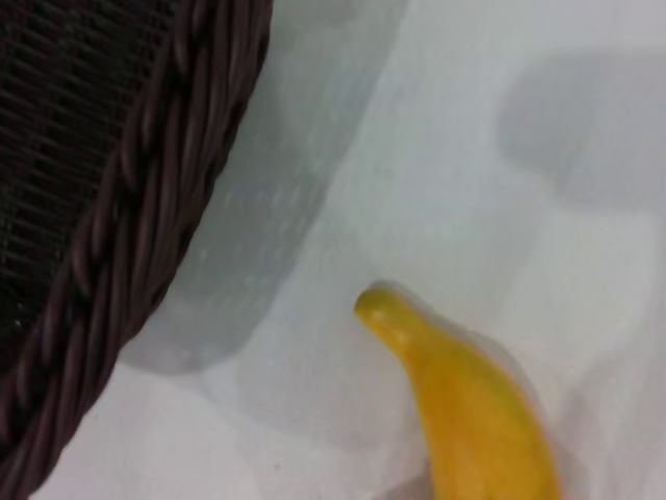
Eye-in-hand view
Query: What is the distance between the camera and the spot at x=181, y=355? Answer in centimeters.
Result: 25.0 cm
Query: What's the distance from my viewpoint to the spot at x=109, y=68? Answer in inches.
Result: 9.0 in
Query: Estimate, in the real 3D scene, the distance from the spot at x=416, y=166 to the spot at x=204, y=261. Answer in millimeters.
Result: 91 mm
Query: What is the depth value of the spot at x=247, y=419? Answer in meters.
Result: 0.249 m
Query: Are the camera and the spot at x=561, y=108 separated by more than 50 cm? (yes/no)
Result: No
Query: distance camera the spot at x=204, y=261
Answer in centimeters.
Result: 24.9 cm
